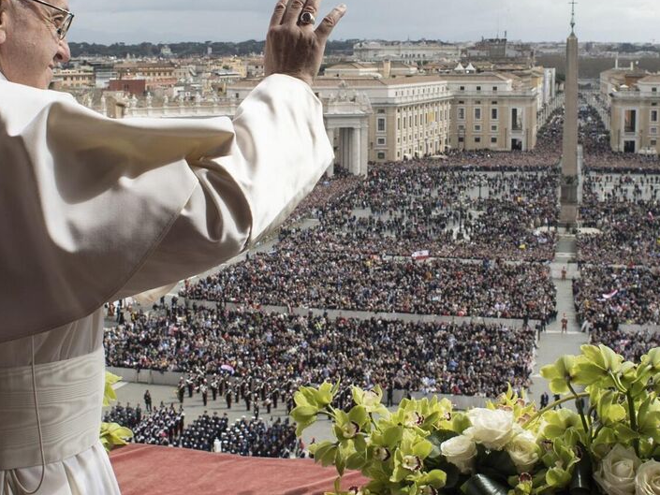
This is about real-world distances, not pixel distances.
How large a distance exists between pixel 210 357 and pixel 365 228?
79.6 feet

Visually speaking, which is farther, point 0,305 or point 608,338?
point 608,338

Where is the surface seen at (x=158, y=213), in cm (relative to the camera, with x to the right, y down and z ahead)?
(-25, -5, 173)

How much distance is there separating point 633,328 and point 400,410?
25.7 meters

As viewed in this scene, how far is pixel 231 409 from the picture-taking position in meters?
21.4

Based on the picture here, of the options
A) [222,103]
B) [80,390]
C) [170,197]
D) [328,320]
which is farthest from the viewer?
[222,103]

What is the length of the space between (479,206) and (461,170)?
22272 mm

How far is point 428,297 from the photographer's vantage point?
30769 mm

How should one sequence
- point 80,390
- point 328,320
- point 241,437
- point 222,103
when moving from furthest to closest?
point 222,103 → point 328,320 → point 241,437 → point 80,390

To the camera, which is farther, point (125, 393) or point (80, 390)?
point (125, 393)

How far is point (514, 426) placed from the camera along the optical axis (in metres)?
2.41

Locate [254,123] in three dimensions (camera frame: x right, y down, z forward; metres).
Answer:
(-0.12, -0.21, 1.93)

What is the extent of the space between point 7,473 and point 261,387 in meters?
20.0

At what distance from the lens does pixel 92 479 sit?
2.10 m

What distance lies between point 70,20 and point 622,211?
5073 cm

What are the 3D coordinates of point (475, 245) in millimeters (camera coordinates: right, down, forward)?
(5249, -71, 42325)

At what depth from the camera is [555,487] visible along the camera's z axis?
2330mm

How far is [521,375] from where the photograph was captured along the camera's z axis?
22.0 metres

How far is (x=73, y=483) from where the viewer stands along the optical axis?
206cm

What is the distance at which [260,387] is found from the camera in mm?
21865

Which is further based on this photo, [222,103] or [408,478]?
[222,103]

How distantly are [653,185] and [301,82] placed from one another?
226ft

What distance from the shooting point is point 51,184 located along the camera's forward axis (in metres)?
1.73
